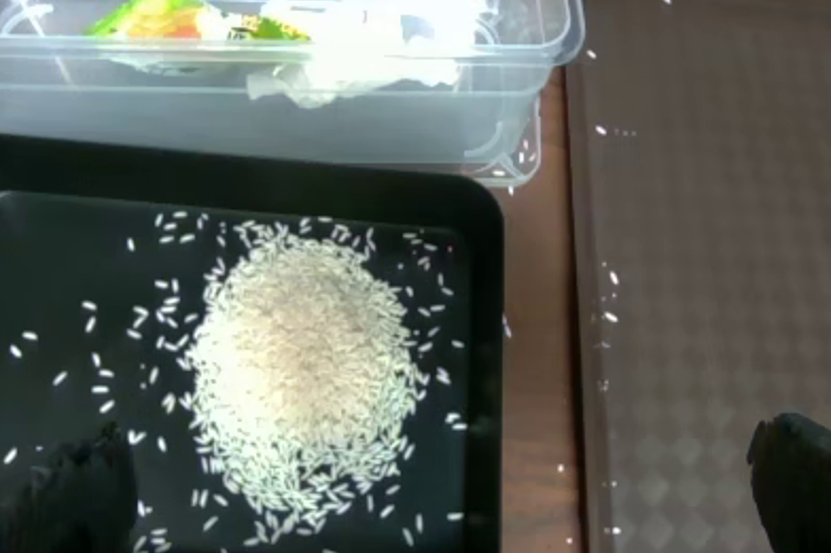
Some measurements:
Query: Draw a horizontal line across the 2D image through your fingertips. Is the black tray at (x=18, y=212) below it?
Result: No
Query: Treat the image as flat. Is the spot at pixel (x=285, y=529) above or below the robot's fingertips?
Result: Below
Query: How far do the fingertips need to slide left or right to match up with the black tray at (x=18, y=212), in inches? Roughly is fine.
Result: Left by 8 inches
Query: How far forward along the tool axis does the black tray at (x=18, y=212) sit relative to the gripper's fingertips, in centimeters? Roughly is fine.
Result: Roughly 24 centimeters
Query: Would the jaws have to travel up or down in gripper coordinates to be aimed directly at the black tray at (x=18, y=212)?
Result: Down
